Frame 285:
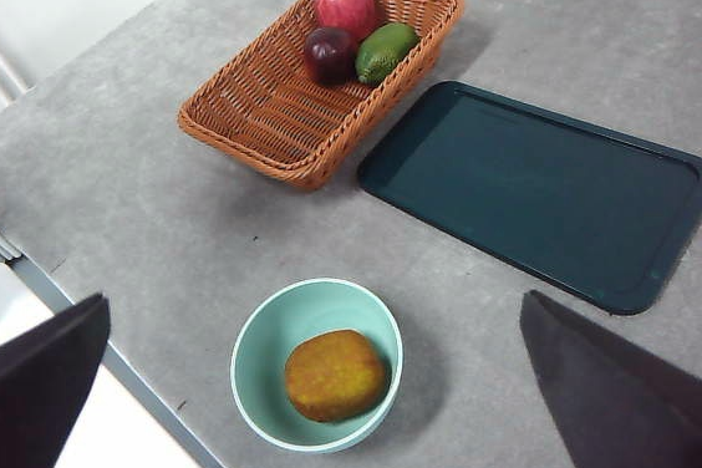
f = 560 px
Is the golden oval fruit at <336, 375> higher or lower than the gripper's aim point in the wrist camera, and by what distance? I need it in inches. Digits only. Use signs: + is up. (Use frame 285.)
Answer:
-7.6
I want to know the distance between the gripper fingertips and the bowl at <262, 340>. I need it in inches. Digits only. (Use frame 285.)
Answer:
12.0
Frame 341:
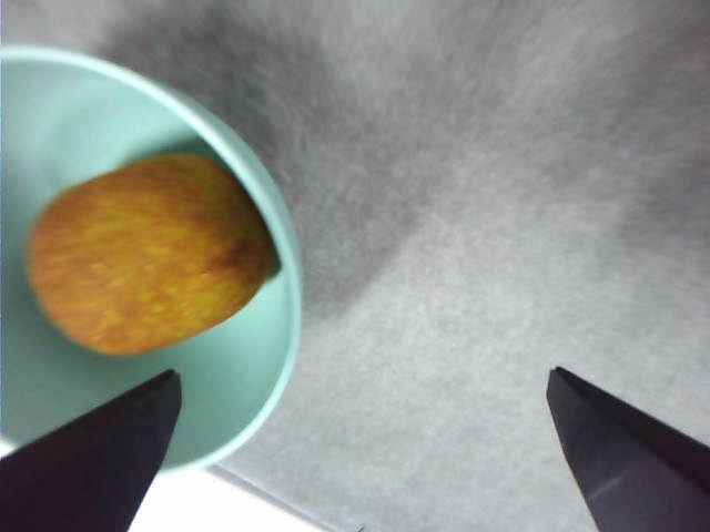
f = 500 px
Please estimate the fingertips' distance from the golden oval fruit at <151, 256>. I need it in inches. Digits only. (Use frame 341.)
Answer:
2.7
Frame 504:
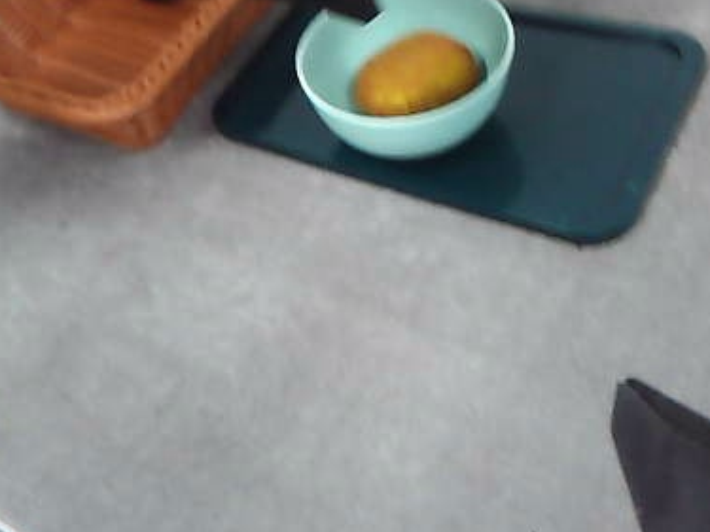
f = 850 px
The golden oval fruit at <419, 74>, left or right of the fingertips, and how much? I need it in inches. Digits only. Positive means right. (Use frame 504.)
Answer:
2.6
